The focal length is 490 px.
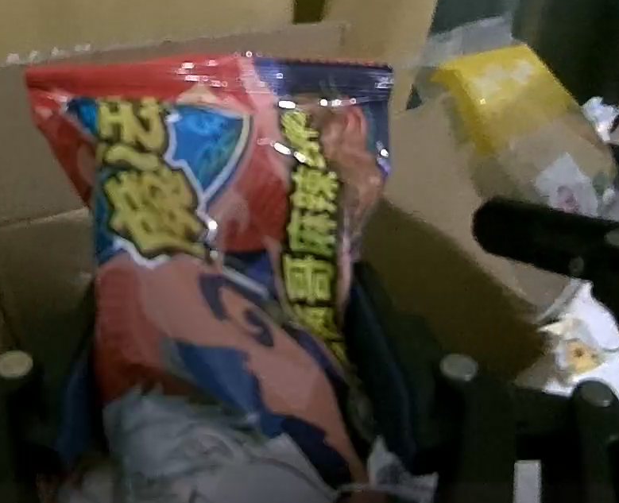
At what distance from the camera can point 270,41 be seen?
11.11 inches

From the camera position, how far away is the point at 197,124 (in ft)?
0.321

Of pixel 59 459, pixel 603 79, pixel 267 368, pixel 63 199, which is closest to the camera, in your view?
pixel 59 459

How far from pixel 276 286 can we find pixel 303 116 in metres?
0.043

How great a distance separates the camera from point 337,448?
0.284ft

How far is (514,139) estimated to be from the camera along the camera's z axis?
0.141m

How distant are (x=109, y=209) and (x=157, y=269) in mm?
15

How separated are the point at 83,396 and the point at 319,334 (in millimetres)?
49

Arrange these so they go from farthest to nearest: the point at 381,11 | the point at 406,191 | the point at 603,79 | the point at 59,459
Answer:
the point at 603,79
the point at 406,191
the point at 381,11
the point at 59,459

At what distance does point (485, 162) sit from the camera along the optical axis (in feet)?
0.480

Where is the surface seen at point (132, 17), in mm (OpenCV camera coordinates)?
(-93, -124, 226)

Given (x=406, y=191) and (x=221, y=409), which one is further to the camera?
(x=406, y=191)

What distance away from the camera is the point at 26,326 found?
1.009ft

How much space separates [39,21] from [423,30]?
0.884 feet

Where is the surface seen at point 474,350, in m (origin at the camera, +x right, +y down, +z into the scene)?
(0.109, 0.068, 0.305)

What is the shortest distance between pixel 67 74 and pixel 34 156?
17.5 cm

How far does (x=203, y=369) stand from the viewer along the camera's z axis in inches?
3.23

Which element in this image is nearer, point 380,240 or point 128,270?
point 128,270

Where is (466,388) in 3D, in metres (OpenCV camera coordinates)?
(0.028, 0.025, 0.080)

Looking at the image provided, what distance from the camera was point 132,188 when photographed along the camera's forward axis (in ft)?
0.292

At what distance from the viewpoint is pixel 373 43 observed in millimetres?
325

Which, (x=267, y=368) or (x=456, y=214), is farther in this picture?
(x=456, y=214)
